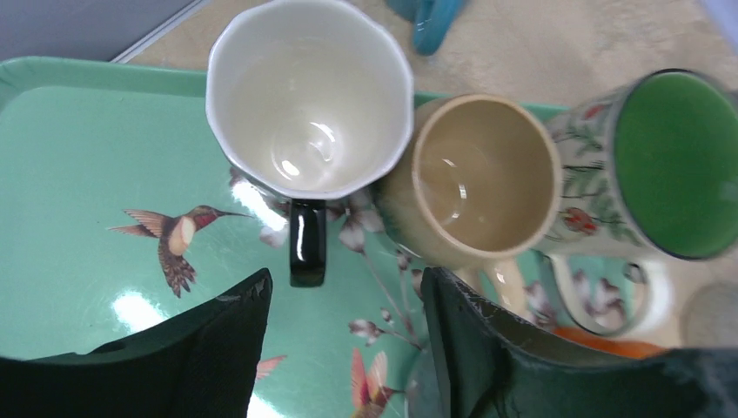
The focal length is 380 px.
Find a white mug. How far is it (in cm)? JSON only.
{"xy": [309, 96], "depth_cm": 17.1}
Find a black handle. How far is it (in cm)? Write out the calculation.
Location: (306, 244)
Opposite edges: (289, 243), (326, 243)
Span in pixels = 326 - 289 = 37 px
Actual span: about 1.5 cm
Depth = focal length * actual span / span in pixels = 380 * 1.5 / 37 = 15.4 cm
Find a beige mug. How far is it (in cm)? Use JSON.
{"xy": [483, 178], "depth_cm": 24.7}
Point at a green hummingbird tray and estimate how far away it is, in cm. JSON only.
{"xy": [78, 157], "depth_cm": 22.6}
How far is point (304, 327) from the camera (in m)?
0.249
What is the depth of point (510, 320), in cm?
9.3
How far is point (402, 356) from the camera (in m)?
0.262
